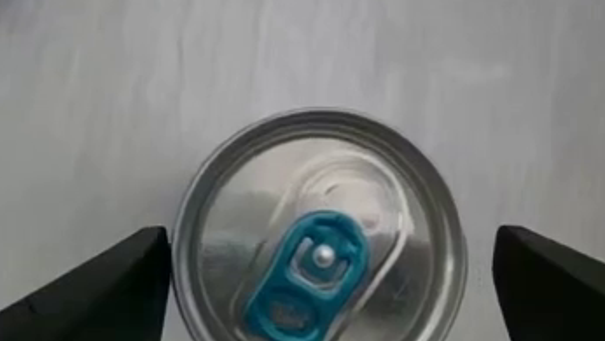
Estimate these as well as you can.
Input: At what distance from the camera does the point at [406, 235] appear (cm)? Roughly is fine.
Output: 10
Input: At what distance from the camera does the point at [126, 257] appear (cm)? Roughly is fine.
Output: 9
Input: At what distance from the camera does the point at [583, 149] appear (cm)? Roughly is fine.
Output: 26
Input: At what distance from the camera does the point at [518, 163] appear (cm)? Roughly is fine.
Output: 25
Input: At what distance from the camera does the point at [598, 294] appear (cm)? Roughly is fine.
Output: 8
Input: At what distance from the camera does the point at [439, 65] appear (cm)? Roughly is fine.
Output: 25
